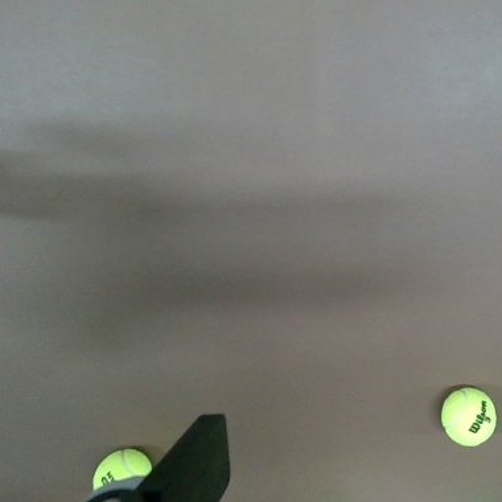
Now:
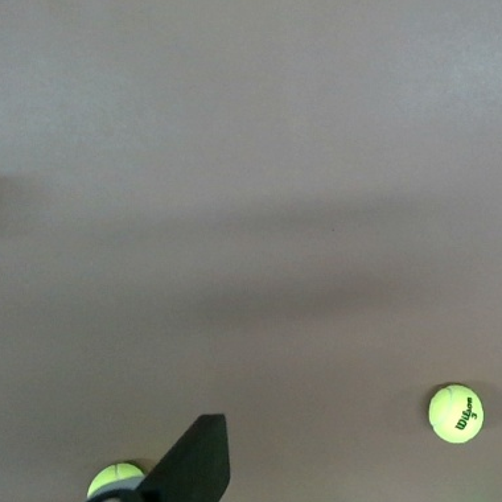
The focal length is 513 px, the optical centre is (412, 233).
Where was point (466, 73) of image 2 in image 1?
[500, 75]
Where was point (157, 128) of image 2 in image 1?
[183, 114]
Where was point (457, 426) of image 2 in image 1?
[470, 429]
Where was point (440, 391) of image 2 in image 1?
[454, 393]
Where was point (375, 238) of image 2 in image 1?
[398, 236]
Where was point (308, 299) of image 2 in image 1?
[326, 294]
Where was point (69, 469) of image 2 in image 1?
[74, 453]
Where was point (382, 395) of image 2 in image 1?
[395, 394]
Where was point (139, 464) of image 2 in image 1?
[146, 451]
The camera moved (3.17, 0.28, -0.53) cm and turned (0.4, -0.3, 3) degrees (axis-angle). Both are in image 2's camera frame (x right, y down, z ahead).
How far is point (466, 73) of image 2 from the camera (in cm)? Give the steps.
Match in image 1: (500, 75)
Lens distortion: small
Without the rotation = (500, 75) rotated by (-0.4, 0.3, -3) degrees = (494, 74)
Parallax in x = 494 - 466 = 28 px
Pixels from centre = 494 - 412 = 82 px
Depth = (focal length × move right - pixels from centre × move ahead) / parallax = (513 × 3.17 - 82 × (-0.53)) / 28 = (1626.21 - (-43.46)) / 28 = 1669.67 / 28 = 59.6 cm
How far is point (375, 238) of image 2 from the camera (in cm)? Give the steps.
Match in image 1: (398, 236)
Lens distortion: small
Without the rotation = (398, 236) rotated by (-0.4, 0.3, -3) degrees = (401, 240)
Parallax in x = 401 - 375 = 26 px
Pixels from centre = 401 - 412 = -11 px
Depth = (focal length × move right - pixels from centre × move ahead) / parallax = (513 × 3.17 - (-11) × (-0.53)) / 26 = (1626.21 - 5.83) / 26 = 1620.38 / 26 = 62.3 cm
